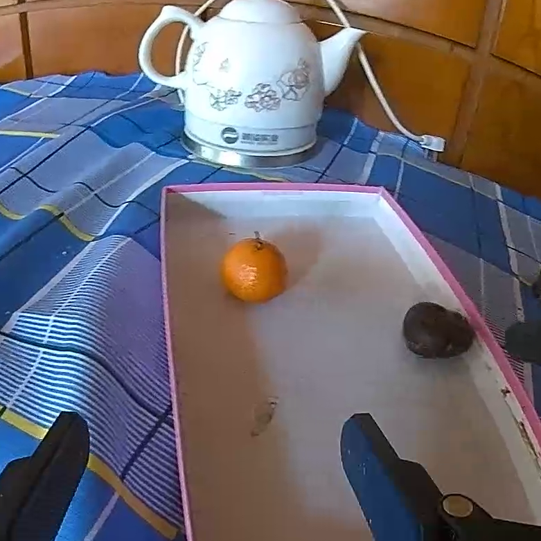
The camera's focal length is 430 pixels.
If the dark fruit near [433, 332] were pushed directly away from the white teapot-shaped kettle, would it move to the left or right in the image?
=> right
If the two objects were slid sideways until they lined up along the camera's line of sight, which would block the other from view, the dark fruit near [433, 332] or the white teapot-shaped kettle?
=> the dark fruit
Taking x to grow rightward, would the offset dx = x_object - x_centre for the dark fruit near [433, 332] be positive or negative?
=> positive
